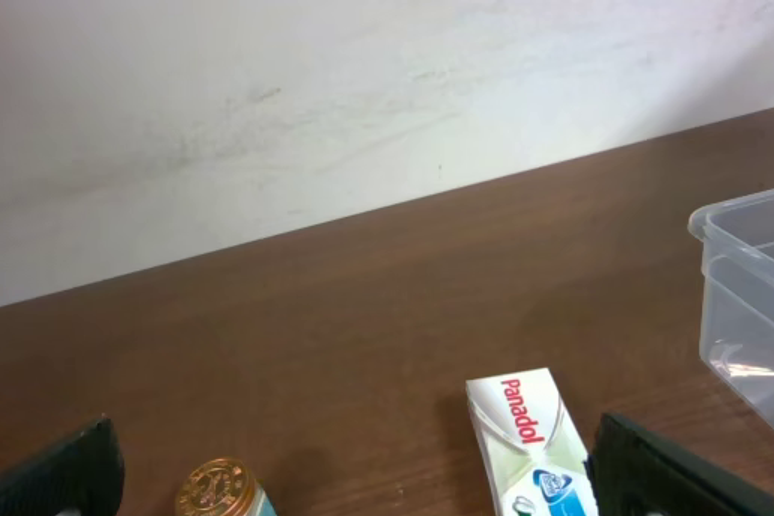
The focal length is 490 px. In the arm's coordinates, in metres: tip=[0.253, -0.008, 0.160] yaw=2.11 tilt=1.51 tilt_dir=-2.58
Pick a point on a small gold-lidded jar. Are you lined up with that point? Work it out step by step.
Small gold-lidded jar: at (225, 509)
Going straight down, the gripper lands: below the image
Gap right in the image ≈ -0.093 m
Gap up in the image ≈ 0.077 m
Image right, in the arm's axes = (cos(yaw), sin(yaw)) = (cos(2.11), sin(2.11)) = (-0.513, 0.858)
Image up, in the arm's axes = (-sin(yaw), cos(yaw)) = (-0.858, -0.513)
Move = gap right × image right + gap up × image up = -0.093 × (-0.513, 0.858) + 0.077 × (-0.858, -0.513) = (-0.018, -0.119) m
Goal = tip + move = (0.253, -0.008) + (-0.018, -0.119) = (0.235, -0.127) m
Length of the move = √((-0.018)² + (-0.119)²) = 0.120 m
Lined up (within 0.02 m)? 0.120 ≥ 0.02, so no
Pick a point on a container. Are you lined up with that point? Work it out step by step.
Container: at (767, 232)
Going straight down, the gripper lands: below the image
Gap right in the image ≈ 0.218 m
Gap up in the image ≈ 0.188 m
Image right, in the arm's axes = (cos(yaw), sin(yaw)) = (cos(2.11), sin(2.11)) = (-0.513, 0.858)
Image up, in the arm's axes = (-sin(yaw), cos(yaw)) = (-0.858, -0.513)
Move = gap right × image right + gap up × image up = 0.218 × (-0.513, 0.858) + 0.188 × (-0.858, -0.513) = (-0.273, 0.091) m
Goal = tip + move = (0.253, -0.008) + (-0.273, 0.091) = (-0.020, 0.083) m
Length of the move = √((-0.273)² + 0.091²) = 0.288 m
Lined up (within 0.02 m)? 0.288 ≥ 0.02, so no
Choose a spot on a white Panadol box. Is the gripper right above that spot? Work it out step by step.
White Panadol box: at (530, 443)
Going straight down, the gripper lands: below the image
Gap right in the image ≈ 0.057 m
Gap up in the image ≈ 0.108 m
Image right, in the arm's axes = (cos(yaw), sin(yaw)) = (cos(2.11), sin(2.11)) = (-0.513, 0.858)
Image up, in the arm's axes = (-sin(yaw), cos(yaw)) = (-0.858, -0.513)
Move = gap right × image right + gap up × image up = 0.057 × (-0.513, 0.858) + 0.108 × (-0.858, -0.513) = (-0.122, -0.006) m
Goal = tip + move = (0.253, -0.008) + (-0.122, -0.006) = (0.131, -0.014) m
Length of the move = √((-0.122)² + (-0.006)²) = 0.122 m
Lined up (within 0.02 m)? 0.122 ≥ 0.02, so no
